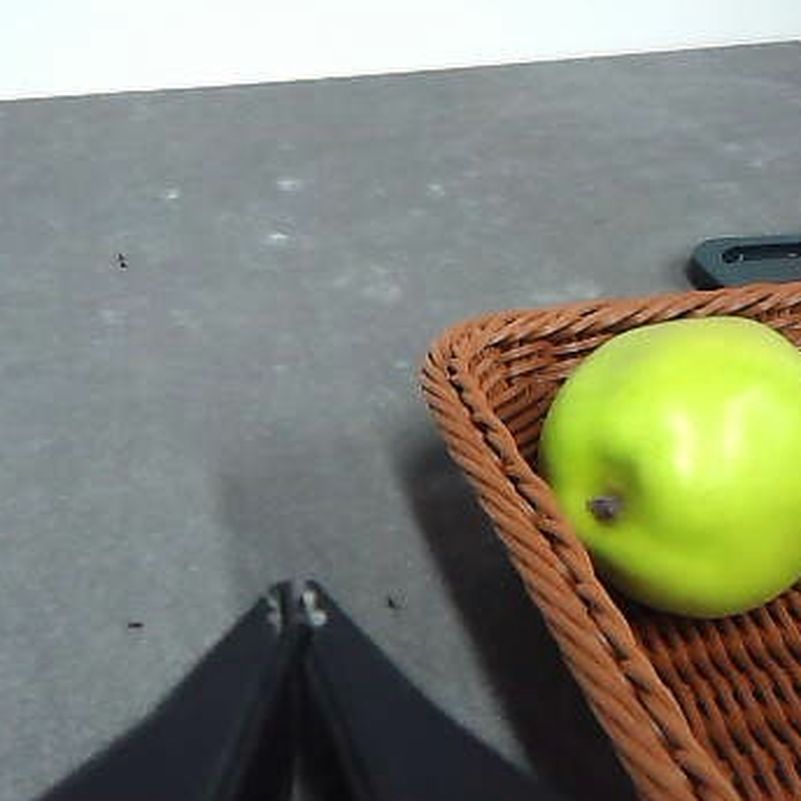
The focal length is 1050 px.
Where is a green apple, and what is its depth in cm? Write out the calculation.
Position in the image: (692, 438)
Edge pixels: (626, 332), (780, 592)
Apparent size = sqrt((780 - 626)^2 + (592 - 332)^2) = 302 px
True size ≈ 7.2 cm
Depth = focal length * true size / apparent size = 1050 * 7.2 / 302 = 25.0 cm
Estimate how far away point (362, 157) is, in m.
0.604
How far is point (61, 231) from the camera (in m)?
0.525
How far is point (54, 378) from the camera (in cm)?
40.9
